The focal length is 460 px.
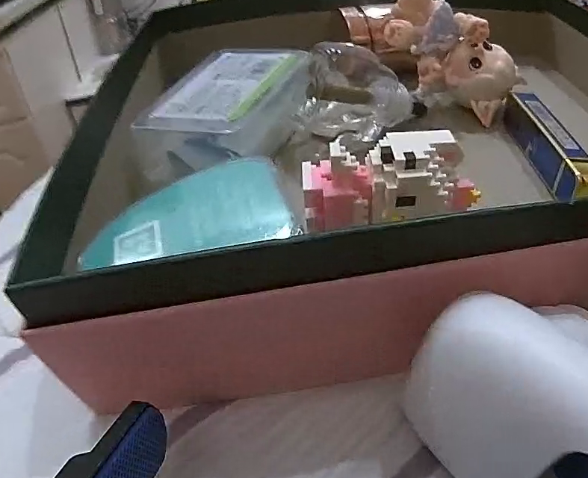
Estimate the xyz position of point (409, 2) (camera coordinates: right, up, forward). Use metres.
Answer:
(0.055, 0.121, 0.207)

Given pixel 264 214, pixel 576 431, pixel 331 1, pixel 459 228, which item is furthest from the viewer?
pixel 331 1

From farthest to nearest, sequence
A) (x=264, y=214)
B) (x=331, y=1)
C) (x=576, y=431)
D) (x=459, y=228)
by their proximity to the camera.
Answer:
1. (x=331, y=1)
2. (x=264, y=214)
3. (x=459, y=228)
4. (x=576, y=431)

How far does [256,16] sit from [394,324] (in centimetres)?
23.3

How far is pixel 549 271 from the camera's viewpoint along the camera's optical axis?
0.107 meters

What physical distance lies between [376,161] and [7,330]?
156 mm

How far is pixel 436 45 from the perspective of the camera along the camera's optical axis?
21.3cm

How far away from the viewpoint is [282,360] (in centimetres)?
12.0

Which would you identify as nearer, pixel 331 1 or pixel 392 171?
pixel 392 171

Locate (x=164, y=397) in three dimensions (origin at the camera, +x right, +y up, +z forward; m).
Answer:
(-0.040, -0.046, 0.128)

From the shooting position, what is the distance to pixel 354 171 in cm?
14.1

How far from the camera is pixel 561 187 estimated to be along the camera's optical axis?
0.170 meters

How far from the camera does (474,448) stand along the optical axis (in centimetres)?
9.0

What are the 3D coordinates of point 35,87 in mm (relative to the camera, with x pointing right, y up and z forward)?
(-625, 368, 937)

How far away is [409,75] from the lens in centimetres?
23.9

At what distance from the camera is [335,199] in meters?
0.142

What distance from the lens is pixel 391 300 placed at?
0.108 metres

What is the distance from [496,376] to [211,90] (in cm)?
17.5

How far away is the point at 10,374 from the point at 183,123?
4.82 inches

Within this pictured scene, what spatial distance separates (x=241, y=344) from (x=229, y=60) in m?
0.170

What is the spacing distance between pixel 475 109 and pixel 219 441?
0.650ft

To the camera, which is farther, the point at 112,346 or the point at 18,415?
the point at 18,415

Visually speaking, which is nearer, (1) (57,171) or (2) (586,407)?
(2) (586,407)
